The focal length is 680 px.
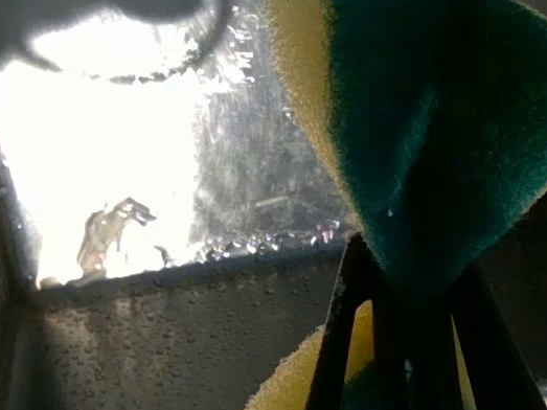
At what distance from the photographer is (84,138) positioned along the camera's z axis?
453mm

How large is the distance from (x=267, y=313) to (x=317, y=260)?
0.08 m

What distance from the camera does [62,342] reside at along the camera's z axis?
42.6 centimetres

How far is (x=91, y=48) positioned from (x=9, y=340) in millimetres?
185

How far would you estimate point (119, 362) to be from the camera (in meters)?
0.40

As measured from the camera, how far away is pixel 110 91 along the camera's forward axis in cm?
45.2

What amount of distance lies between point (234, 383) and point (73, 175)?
17.7 centimetres

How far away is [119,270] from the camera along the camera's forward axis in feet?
1.58

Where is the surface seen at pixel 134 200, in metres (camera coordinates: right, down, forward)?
(-0.094, -0.002, 0.473)

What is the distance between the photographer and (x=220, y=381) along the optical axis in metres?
0.38

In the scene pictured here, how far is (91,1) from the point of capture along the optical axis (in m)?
0.44

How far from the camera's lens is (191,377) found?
15.20 inches

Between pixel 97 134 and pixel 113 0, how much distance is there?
0.08 metres

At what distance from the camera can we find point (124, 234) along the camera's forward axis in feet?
1.56

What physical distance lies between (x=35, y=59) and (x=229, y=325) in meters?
0.20

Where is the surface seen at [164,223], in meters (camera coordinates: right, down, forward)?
(-0.076, 0.014, 0.482)

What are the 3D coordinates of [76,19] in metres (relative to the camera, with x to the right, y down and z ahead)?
(-0.118, -0.111, 0.436)

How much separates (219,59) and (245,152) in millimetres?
65
